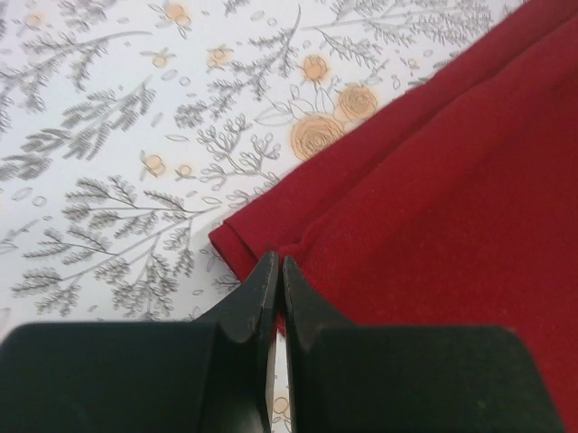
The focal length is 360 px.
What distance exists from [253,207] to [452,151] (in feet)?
0.42

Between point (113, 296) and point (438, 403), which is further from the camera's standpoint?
point (113, 296)

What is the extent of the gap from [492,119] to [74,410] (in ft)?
0.88

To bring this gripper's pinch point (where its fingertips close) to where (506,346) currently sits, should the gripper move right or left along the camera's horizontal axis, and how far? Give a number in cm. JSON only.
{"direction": "right", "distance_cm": 2.2}

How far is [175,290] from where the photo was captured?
20.4cm

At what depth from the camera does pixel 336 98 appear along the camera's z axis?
0.24 metres

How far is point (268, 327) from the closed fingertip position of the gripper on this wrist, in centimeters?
7.1

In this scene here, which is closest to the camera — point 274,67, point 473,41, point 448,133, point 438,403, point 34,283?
point 438,403

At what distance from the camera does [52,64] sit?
0.23 meters

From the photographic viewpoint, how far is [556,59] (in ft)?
0.81

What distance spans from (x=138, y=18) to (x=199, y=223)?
155 millimetres

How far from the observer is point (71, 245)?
0.20m

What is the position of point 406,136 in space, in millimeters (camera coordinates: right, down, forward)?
(82, -54, 230)

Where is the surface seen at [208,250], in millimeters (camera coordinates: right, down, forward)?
(-44, 18, 211)

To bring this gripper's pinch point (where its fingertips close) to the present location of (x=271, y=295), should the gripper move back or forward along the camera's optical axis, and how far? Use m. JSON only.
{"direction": "back", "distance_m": 0.051}

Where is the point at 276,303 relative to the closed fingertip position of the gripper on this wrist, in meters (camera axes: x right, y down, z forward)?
(0.000, 0.004, -0.057)

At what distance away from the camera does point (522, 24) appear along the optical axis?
10.50 inches

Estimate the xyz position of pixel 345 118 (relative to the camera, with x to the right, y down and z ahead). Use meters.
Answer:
(0.044, -0.069, 0.242)

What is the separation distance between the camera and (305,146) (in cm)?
23.4

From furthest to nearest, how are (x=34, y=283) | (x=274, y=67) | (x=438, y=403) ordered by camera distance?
(x=274, y=67) > (x=34, y=283) > (x=438, y=403)

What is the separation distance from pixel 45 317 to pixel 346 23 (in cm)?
27.7

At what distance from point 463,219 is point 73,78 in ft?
0.88

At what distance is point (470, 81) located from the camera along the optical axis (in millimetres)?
247

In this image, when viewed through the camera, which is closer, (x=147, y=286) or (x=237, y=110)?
(x=147, y=286)

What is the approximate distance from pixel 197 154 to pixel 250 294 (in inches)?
5.83

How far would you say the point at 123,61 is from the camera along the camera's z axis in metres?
0.24

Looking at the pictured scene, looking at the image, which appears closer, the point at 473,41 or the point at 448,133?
the point at 448,133
